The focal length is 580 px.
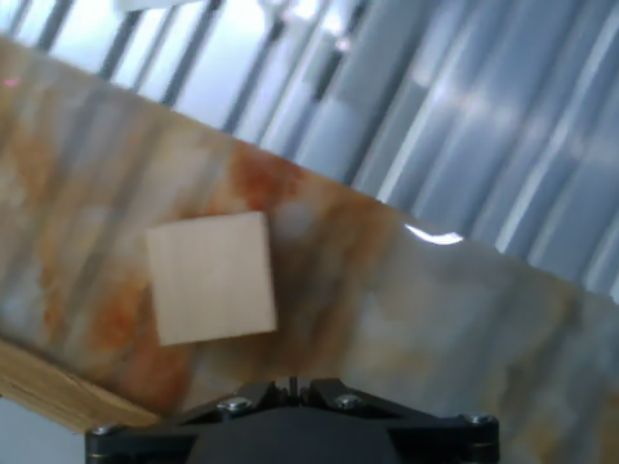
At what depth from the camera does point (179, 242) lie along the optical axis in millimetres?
291

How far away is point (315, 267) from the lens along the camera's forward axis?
0.356 meters

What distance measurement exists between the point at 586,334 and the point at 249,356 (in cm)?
20.9

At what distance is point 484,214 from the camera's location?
0.360 metres

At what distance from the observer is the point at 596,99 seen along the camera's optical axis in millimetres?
360

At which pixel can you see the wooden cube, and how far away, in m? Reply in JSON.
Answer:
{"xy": [213, 279], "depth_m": 0.292}

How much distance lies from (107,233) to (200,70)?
4.44 inches

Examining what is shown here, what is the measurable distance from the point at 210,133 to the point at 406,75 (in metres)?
0.124

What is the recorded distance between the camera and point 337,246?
35.5 cm

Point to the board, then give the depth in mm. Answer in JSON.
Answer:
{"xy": [3, 367], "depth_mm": 341}

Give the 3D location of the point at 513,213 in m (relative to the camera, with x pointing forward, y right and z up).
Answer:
(0.361, 0.126, 0.012)

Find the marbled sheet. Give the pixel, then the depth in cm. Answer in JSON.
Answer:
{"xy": [441, 321], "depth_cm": 36.0}

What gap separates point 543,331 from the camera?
1.195 feet

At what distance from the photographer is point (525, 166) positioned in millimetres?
360

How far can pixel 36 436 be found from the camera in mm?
326

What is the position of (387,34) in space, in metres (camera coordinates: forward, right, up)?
(0.352, 0.047, 0.120)

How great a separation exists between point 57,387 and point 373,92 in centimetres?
26.1
